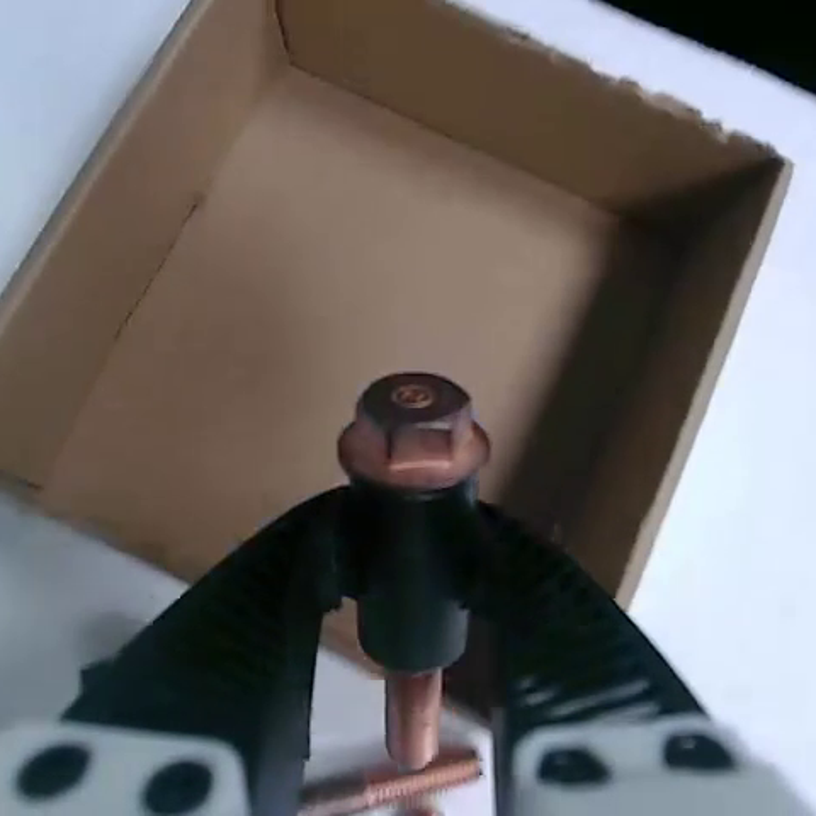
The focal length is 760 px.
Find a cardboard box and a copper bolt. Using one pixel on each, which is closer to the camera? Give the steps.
Cardboard box: at (306, 255), depth ~ 23.6 cm
Copper bolt: at (412, 425), depth ~ 11.1 cm
Compare the depths: 11.1 < 23.6
Closer: copper bolt
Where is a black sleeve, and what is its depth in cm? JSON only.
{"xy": [408, 612], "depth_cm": 12.6}
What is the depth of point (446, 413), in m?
0.113
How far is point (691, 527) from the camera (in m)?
0.224
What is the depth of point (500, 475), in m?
0.221
